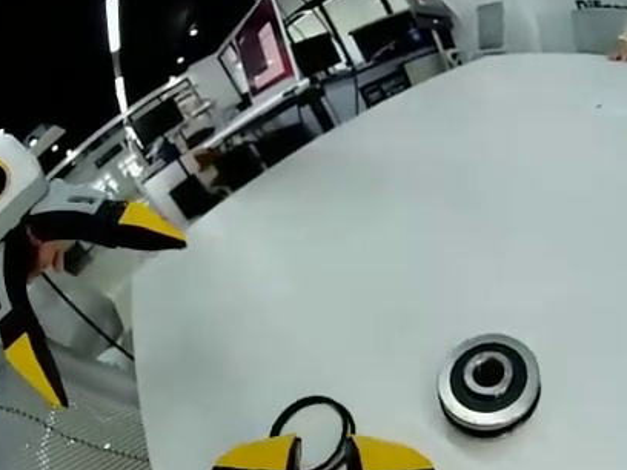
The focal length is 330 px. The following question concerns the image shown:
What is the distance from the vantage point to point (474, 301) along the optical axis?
156mm

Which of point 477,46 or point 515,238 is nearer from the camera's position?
point 515,238

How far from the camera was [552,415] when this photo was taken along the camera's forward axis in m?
0.088

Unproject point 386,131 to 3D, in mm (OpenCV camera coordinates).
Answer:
(112, -165, 485)

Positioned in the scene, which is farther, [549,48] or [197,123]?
[197,123]

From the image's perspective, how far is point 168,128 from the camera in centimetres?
313.9

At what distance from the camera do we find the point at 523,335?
125 mm

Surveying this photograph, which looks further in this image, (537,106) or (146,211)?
(537,106)

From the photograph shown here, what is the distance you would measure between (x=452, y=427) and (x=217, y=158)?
3.969 meters

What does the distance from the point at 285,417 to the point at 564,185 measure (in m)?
0.256

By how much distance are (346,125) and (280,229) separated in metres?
0.385

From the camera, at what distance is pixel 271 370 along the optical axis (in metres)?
0.181

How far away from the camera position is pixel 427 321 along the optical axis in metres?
0.161

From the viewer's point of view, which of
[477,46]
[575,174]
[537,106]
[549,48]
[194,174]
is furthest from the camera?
[194,174]

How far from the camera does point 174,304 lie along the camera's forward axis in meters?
0.318

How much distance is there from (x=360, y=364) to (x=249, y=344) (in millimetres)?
87

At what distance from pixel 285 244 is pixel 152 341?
0.530 ft

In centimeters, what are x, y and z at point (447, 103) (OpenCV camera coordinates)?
(22.6, -23.2, 49.4)

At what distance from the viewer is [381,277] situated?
20.7cm

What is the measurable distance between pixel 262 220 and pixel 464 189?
9.26 inches

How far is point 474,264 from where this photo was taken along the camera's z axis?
17.8 cm

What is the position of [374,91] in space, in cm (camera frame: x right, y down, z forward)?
(39.2, -96.8, 199.8)

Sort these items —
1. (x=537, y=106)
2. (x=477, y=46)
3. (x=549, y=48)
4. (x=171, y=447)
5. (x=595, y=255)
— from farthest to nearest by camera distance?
(x=477, y=46) → (x=549, y=48) → (x=537, y=106) → (x=171, y=447) → (x=595, y=255)
